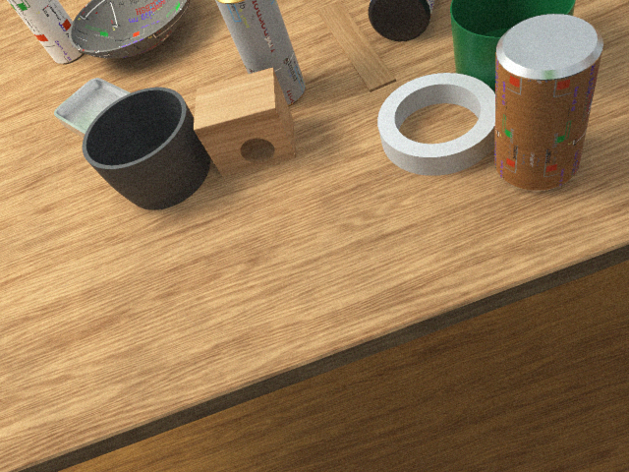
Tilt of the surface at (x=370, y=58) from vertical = 90 deg
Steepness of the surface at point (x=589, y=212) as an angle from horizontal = 0 deg
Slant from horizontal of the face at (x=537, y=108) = 90 deg
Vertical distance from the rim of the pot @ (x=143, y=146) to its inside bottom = 6.3 centimeters
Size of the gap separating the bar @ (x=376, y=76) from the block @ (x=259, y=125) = 8.4 centimeters
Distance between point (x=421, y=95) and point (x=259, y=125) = 15.7 centimeters
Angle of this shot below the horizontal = 52 deg
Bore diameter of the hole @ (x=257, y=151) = 3.3 centimeters
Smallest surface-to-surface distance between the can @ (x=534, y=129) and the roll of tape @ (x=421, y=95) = 0.7 centimeters
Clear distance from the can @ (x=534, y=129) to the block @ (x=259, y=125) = 18.7 centimeters
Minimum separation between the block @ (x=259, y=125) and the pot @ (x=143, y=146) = 0.7 centimeters
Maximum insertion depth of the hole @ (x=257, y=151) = 2.0 centimeters
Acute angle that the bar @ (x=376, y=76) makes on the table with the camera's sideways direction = 72 deg
